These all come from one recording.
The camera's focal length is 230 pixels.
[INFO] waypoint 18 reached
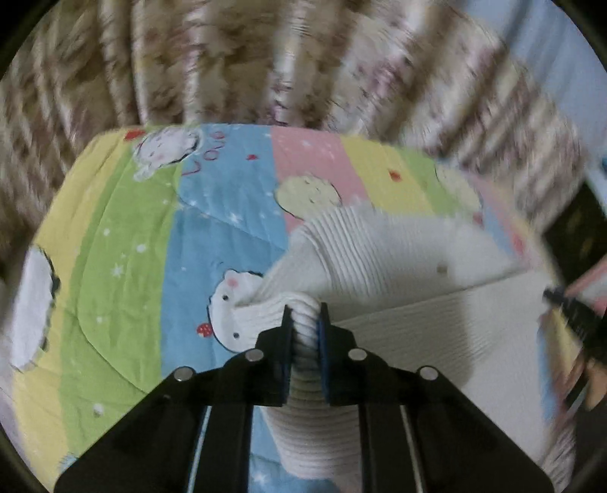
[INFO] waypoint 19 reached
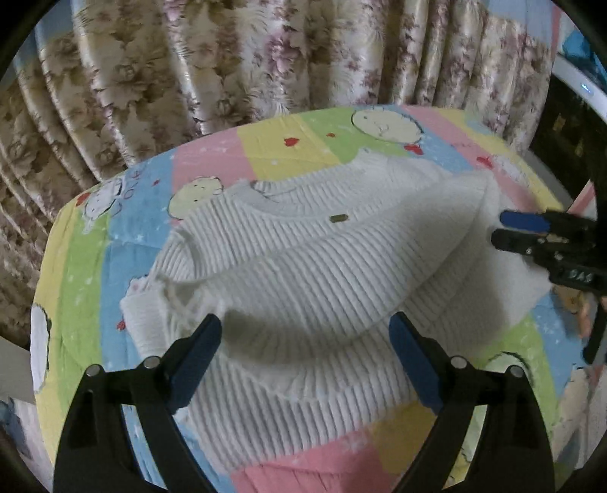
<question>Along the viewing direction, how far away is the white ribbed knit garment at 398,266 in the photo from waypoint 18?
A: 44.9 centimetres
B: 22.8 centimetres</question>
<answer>B</answer>
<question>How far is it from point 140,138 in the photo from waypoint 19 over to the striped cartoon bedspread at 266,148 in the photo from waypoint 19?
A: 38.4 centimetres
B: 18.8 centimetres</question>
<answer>A</answer>
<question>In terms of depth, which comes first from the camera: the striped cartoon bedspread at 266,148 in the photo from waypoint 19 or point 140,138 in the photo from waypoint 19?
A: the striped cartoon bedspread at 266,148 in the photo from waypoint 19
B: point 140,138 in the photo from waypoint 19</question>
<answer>A</answer>
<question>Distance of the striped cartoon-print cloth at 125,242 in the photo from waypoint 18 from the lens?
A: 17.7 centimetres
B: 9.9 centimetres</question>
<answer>A</answer>
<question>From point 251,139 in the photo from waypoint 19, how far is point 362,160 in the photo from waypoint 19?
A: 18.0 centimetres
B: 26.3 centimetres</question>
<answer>A</answer>
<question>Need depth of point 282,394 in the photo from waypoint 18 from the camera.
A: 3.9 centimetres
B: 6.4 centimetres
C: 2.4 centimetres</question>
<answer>B</answer>
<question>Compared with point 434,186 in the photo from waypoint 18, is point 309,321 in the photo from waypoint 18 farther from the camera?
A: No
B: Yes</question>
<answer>A</answer>
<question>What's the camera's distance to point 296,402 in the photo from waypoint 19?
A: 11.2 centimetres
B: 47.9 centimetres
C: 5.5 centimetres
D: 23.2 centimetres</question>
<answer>A</answer>
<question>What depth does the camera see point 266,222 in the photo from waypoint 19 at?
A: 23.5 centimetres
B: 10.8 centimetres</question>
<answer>A</answer>
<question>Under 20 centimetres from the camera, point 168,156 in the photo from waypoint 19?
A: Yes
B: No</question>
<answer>B</answer>
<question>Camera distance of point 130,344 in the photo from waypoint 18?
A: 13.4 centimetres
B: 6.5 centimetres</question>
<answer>A</answer>
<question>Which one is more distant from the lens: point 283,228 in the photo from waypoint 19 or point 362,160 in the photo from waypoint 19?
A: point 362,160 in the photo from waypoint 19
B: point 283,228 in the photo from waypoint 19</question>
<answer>A</answer>
